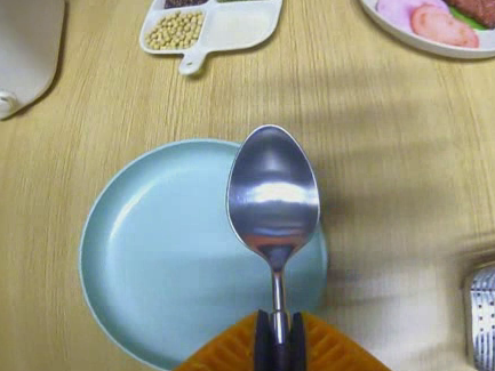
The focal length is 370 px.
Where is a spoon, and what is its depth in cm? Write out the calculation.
Position in the image: (269, 186)
Opposite edges: (246, 244), (318, 219)
Span in the image = √((318 - 246)² + (244 - 219)²) = 76 px
Actual span ≈ 3.2 cm
Depth = focal length · actual span / span in the image = 370 · 3.2 / 76 = 15.6 cm
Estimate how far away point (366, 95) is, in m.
0.32
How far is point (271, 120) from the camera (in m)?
0.32
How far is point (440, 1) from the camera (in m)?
0.32
